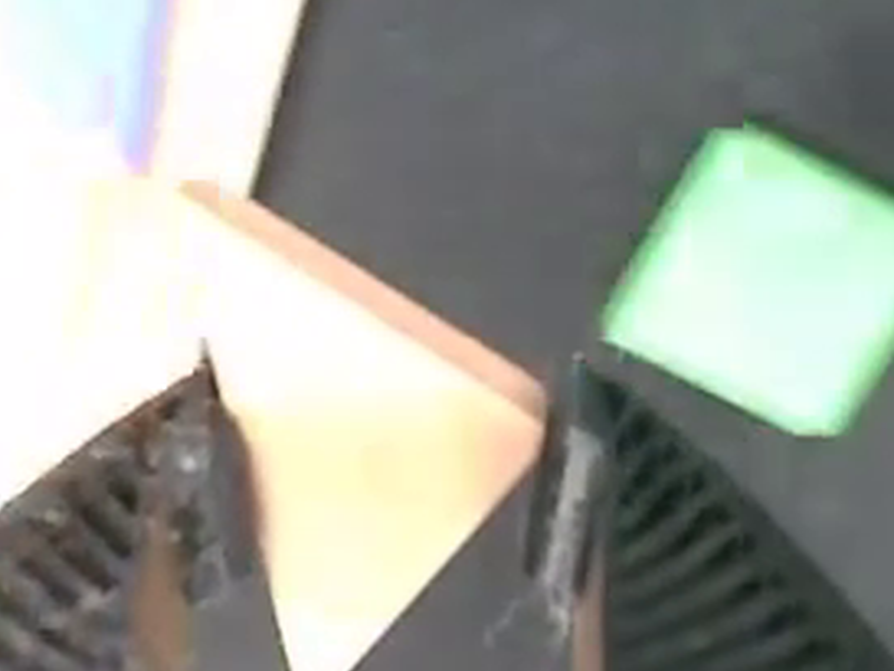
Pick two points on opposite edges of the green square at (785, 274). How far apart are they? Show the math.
True size ≈ 3.7 cm
Edge pixels: (718, 397), (844, 167)
Size in pixels = √((844 − 718)² + (397 − 167)²) = 262 px
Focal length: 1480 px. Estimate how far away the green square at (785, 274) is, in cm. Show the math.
Distance = focal length × true size / size in pixels = 1480 × 3.7 / 262 = 20.9 cm
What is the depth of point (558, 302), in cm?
22.5
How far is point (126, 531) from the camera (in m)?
0.108
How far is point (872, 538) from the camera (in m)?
0.239
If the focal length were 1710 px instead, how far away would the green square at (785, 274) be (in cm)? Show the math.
Distance = focal length × true size / size in pixels = 1710 × 3.7 / 262 = 24.1 cm
